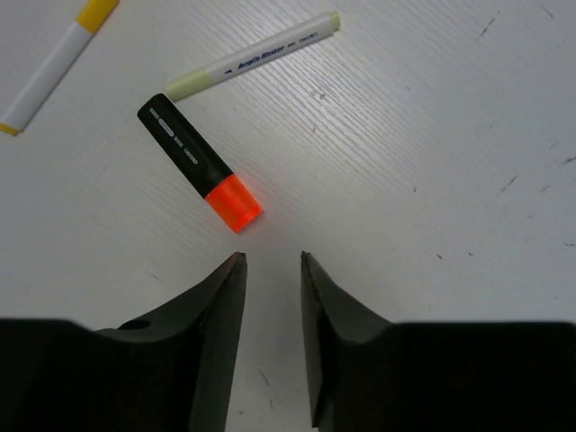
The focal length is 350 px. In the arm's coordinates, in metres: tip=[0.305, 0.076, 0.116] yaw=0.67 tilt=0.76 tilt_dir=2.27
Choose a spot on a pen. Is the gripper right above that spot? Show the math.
Pen: pixel (319, 27)
Going straight down, the gripper lands at: (284, 225)
Offset right in the image: about 0.022 m
Offset up in the image: about 0.133 m
Image right, in the arm's axes = (cos(yaw), sin(yaw)) = (cos(0.67), sin(0.67)) = (0.784, 0.621)
Image up, in the arm's axes = (-sin(yaw), cos(yaw)) = (-0.621, 0.784)
Move = offset right * image right + offset up * image up = 0.022 * (0.784, 0.621) + 0.133 * (-0.621, 0.784) = (-0.065, 0.118) m
Goal = tip + move = (0.305, 0.076) + (-0.065, 0.118) = (0.240, 0.194) m
Length of the move = sqrt((-0.065)^2 + 0.118^2) = 0.135 m
Lined up (within 0.02 m)? 0.135 >= 0.02, so no
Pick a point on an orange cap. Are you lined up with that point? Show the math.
Orange cap: pixel (229, 198)
Going straight down, the gripper lands at: (284, 225)
Offset right in the image: about -0.036 m
Offset up in the image: about 0.020 m
Image right, in the arm's axes = (cos(yaw), sin(yaw)) = (cos(0.67), sin(0.67)) = (0.784, 0.621)
Image up, in the arm's axes = (-sin(yaw), cos(yaw)) = (-0.621, 0.784)
Move = offset right * image right + offset up * image up = -0.036 * (0.784, 0.621) + 0.020 * (-0.621, 0.784) = (-0.041, -0.007) m
Goal = tip + move = (0.305, 0.076) + (-0.041, -0.007) = (0.264, 0.069) m
Length of the move = sqrt((-0.041)^2 + (-0.007)^2) = 0.042 m
Lined up (within 0.02 m)? 0.042 >= 0.02, so no
